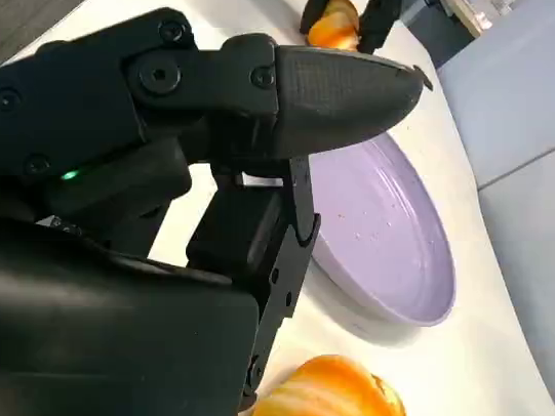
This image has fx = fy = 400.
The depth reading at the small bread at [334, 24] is 38 cm.
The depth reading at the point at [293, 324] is 21 cm.
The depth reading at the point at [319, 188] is 29 cm.
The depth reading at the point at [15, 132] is 6 cm.
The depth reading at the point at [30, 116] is 6 cm.
